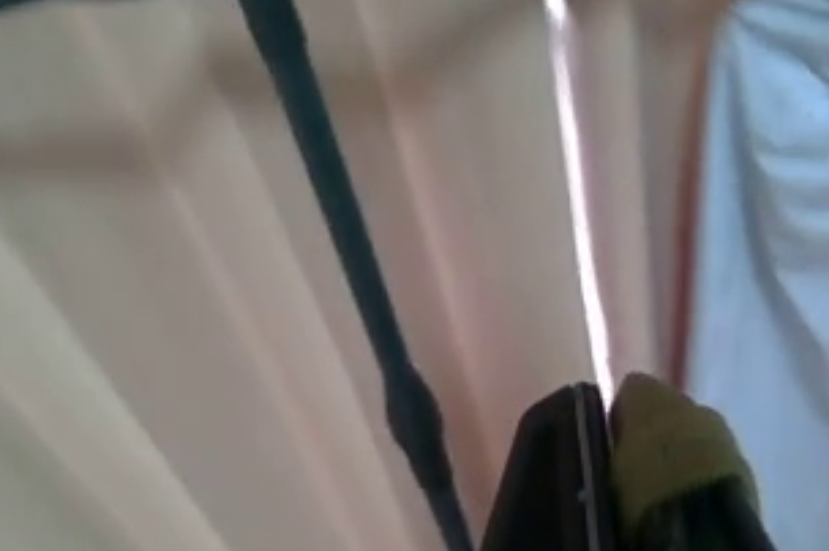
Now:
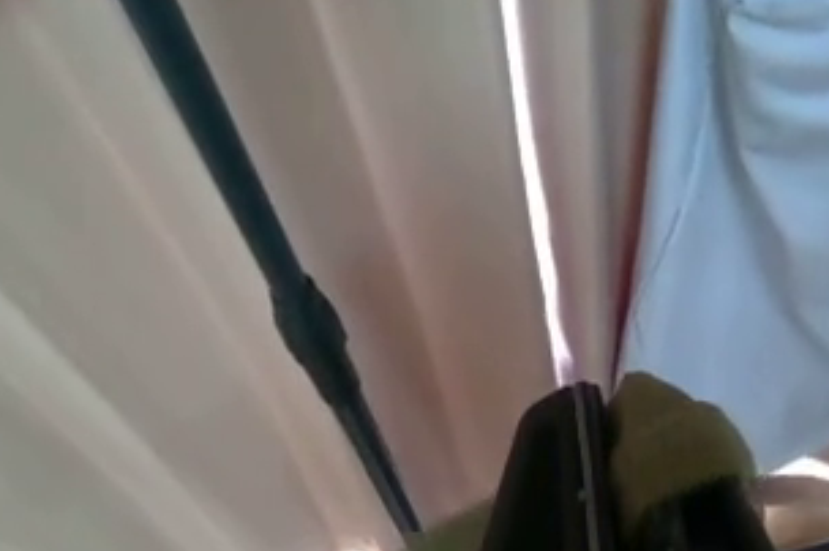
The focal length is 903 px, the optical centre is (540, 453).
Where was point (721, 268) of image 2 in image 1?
[761, 378]
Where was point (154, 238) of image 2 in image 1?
[254, 376]
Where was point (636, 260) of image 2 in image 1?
[683, 376]
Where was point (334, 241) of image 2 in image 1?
hidden
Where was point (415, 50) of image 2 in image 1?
[489, 200]
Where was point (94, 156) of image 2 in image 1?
[211, 304]
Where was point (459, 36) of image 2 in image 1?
[527, 185]
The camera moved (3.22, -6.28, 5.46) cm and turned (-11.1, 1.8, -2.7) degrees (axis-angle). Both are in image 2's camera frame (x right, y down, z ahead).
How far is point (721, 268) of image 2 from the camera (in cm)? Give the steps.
In image 1: (761, 378)
Lens distortion: small
With the camera's turn undone = (761, 378) rotated by (11.1, -1.8, 2.7) degrees = (746, 208)
Shift in y = 208 - 268 = -60 px
Pixels from centre = 208 - 453 = -245 px
Depth = (focal length * move down - pixels from centre * move ahead) / shift = (903 * (-6.28) - (-245) * 5.46) / (-60) = (-5670.84 - (-1337.7)) / (-60) = -4333.14 / (-60) = 72.2 cm
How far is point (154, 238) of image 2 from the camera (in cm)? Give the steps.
In image 1: (254, 376)
Lens distortion: small
With the camera's turn undone = (254, 376) rotated by (11.1, -1.8, 2.7) degrees = (219, 178)
Shift in x = 219 - 154 = 65 px
Pixels from centre = 219 - 540 = -321 px
Depth = (focal length * move right - pixels from centre * move ahead) / shift = (903 * 3.22 - (-321) * 5.46) / 65 = (2907.66 - (-1752.66)) / 65 = 4660.32 / 65 = 71.7 cm
